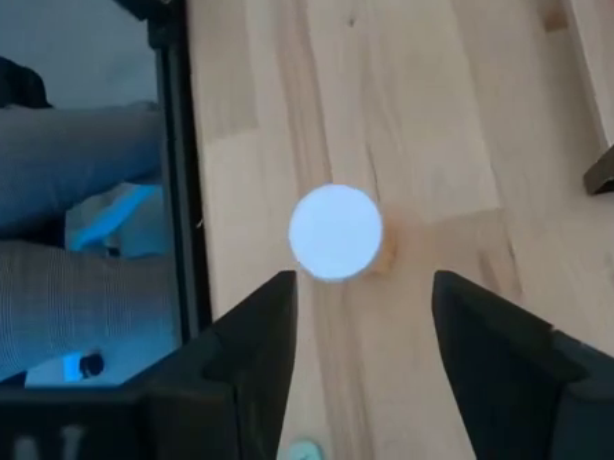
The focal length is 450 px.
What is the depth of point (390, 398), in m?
0.254
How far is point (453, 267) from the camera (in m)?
0.255
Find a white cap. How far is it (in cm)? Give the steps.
Location: (336, 233)
Edge pixels: (289, 242), (384, 221)
Size in the image = sqrt((384 - 289)^2 + (242 - 221)^2) = 97 px
Actual size ≈ 4.7 cm
Distance = focal length * actual size / size in the image = 450 * 4.7 / 97 = 21.8 cm
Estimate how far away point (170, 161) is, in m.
0.321
